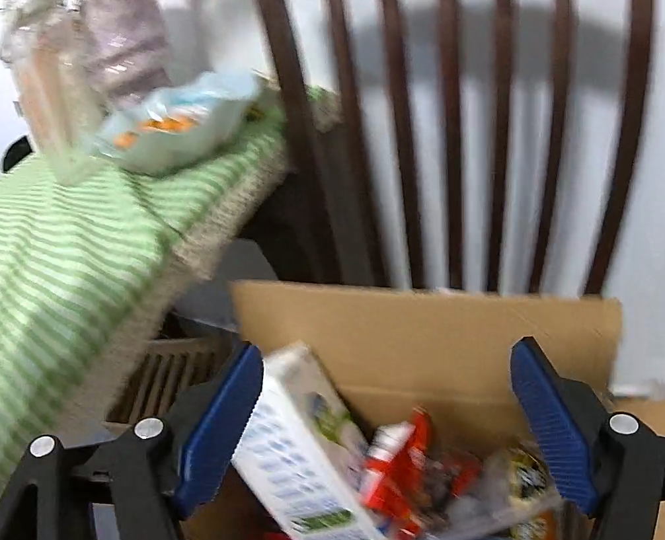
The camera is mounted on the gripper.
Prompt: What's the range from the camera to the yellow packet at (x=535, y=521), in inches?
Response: 8.7 inches.

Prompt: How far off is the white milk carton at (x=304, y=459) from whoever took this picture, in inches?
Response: 9.8 inches.

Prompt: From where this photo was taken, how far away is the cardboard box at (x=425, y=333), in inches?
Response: 10.9 inches.

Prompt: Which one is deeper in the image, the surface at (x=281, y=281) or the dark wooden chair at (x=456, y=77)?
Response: The surface at (x=281, y=281).

